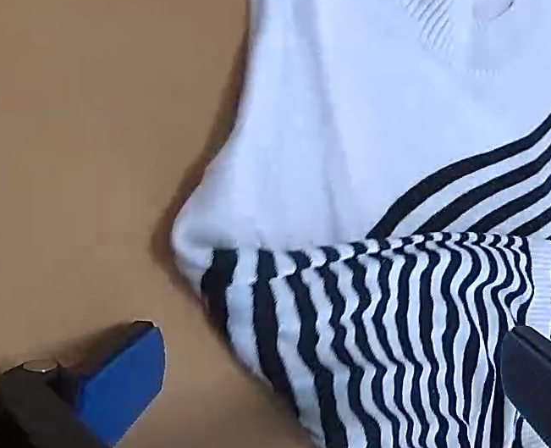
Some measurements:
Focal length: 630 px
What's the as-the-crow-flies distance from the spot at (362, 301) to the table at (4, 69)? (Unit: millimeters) 127 millimeters.
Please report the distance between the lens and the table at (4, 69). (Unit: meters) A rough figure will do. 0.15 meters.
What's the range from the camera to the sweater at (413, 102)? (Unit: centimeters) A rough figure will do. 24 centimeters.
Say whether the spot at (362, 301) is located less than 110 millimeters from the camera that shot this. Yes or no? No.
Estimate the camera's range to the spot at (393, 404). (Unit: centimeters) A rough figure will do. 20 centimeters.
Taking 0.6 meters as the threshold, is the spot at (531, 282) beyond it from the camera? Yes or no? No.
